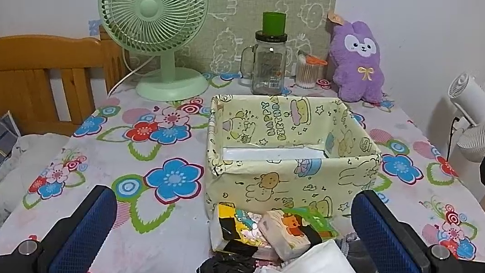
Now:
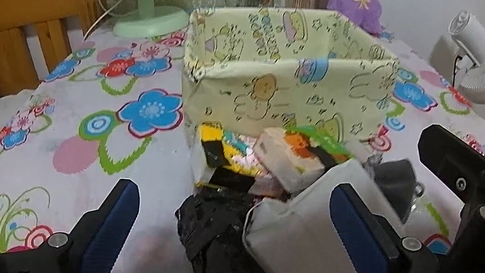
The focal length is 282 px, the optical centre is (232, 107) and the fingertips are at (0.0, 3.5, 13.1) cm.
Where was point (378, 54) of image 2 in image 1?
[366, 146]
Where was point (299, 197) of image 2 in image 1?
[289, 266]
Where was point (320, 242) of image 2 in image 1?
out of view
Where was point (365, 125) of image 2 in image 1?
[351, 204]
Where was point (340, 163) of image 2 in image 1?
[322, 241]
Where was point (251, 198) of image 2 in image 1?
[254, 261]
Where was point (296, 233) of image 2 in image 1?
out of view
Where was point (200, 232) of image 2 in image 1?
out of view
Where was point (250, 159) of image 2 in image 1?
[255, 232]
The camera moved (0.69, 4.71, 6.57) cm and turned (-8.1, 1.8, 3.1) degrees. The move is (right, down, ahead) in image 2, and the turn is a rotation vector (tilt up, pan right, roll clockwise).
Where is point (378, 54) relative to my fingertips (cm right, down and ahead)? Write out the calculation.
Same point in image 1: (366, 146)
Lens distortion: too large to triangulate
Depth ≈ 25.4 cm
Right of the camera ≈ 14.7 cm
Down from the camera ≈ -5.3 cm
From the fingertips = (right, down, depth) − fingertips = (14.7, -5.3, 25.4) − (0.0, 3.5, 13.1) = (14.7, -8.8, 12.3) cm
Between the fingers? no
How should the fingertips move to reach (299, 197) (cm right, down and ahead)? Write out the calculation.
Same point in image 1: (289, 266)
Lens distortion: too large to triangulate
Depth ≈ 16.2 cm
Right of the camera ≈ 4.0 cm
Down from the camera ≈ 5.5 cm
From the fingertips = (right, down, depth) − fingertips = (4.0, 5.5, 16.2) − (0.0, 3.5, 13.1) = (4.0, 2.0, 3.1) cm
Between the fingers? no
